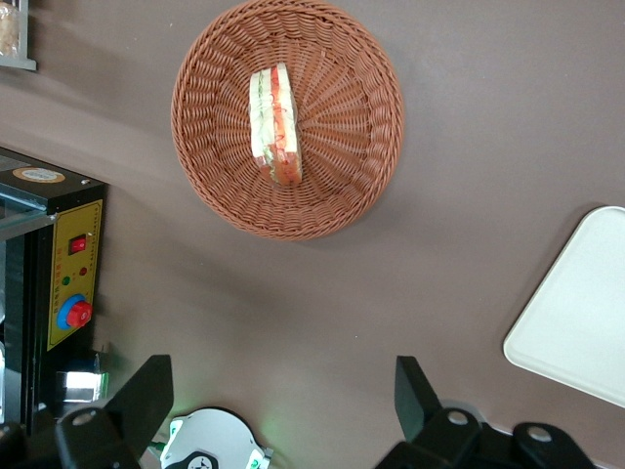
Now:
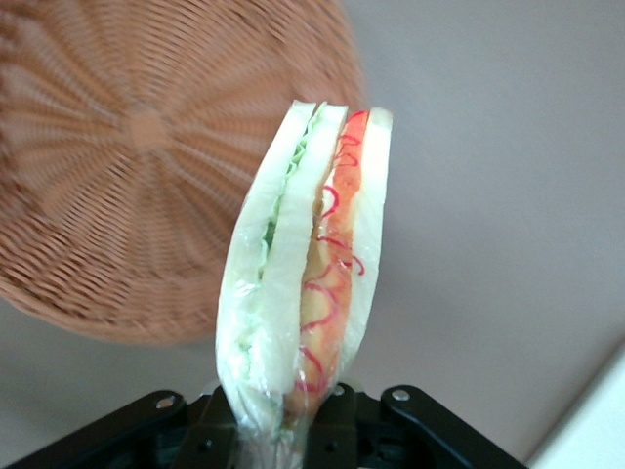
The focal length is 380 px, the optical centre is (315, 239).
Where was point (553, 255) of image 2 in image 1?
[529, 163]
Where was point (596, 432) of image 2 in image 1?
[572, 271]
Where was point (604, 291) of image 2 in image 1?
[566, 181]
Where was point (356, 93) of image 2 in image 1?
[397, 92]
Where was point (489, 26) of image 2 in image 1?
[470, 35]
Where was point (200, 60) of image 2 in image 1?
[310, 85]
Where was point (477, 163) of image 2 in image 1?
[473, 115]
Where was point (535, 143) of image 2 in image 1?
[508, 97]
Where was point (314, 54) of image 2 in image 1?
[372, 74]
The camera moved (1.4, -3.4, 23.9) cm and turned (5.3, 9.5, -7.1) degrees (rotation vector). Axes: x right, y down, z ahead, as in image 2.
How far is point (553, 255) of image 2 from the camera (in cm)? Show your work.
Same point in image 1: (529, 163)
Lens distortion: small
With the camera's turn undone = (529, 163) rotated by (-5.3, -9.5, 7.1) degrees = (456, 224)
Shift in x = 456 − 553 = -97 px
Pixels from centre = 456 − 315 = 141 px
Depth = (focal length × move right − pixels from centre × move ahead) / shift = (380 × 1.4 − 141 × 23.9) / (-97) = (532 − 3369.9) / (-97) = -2837.9 / (-97) = 29.3 cm
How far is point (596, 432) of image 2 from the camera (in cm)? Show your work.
Same point in image 1: (572, 271)
Lens distortion: small
With the camera's turn undone = (572, 271) rotated by (-5.3, -9.5, 7.1) degrees = (485, 328)
Shift in x = 485 − 596 = -111 px
Pixels from centre = 485 − 315 = 170 px
Depth = (focal length × move right − pixels from centre × move ahead) / shift = (380 × 1.4 − 170 × 23.9) / (-111) = (532 − 4063) / (-111) = -3531 / (-111) = 31.8 cm
